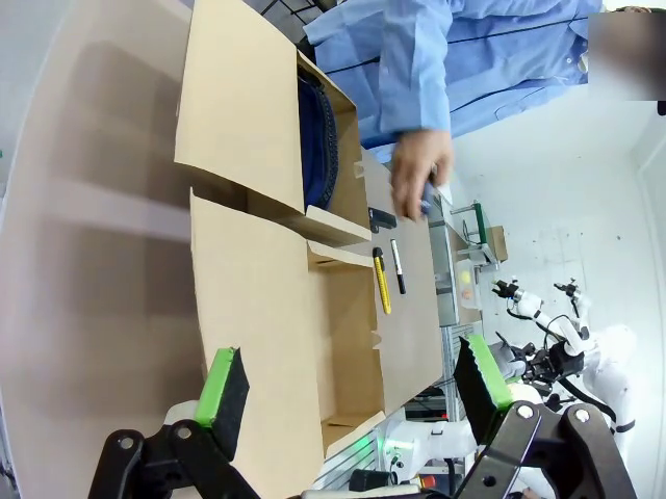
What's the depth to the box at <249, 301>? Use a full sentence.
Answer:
From the lens, the box at <249, 301> is about 10.8 inches away.
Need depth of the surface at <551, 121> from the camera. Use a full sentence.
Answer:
From the viewpoint of this photo, the surface at <551, 121> is 95.3 inches away.
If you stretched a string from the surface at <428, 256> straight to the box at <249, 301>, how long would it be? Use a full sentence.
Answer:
Measured in 3D, the distance from the surface at <428, 256> to the box at <249, 301> is 38.7 inches.
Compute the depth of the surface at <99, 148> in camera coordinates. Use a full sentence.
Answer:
Seen from the camera, the surface at <99, 148> lies at a depth of 11.1 inches.
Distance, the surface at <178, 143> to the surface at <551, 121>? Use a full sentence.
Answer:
Going straight from the surface at <178, 143> to the surface at <551, 121> covers 116.7 inches.
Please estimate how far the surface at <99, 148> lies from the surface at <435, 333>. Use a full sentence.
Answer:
In the real scene, the surface at <99, 148> and the surface at <435, 333> are separated by 41.9 inches, point to point.
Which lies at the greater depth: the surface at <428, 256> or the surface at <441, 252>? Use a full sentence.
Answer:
Between the surface at <428, 256> and the surface at <441, 252>, the greater distance from the camera belongs to the surface at <441, 252>.
